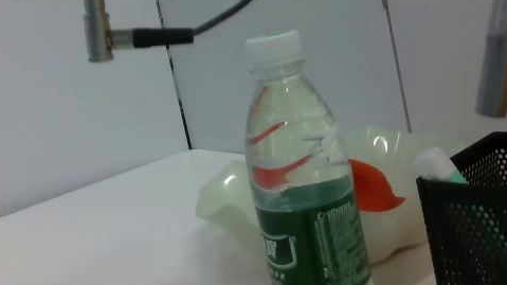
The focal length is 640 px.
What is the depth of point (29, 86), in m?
0.83
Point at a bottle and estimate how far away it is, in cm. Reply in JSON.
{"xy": [295, 155], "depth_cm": 35.2}
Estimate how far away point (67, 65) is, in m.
0.86
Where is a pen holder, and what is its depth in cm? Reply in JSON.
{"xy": [489, 225], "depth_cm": 25.6}
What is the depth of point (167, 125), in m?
0.93
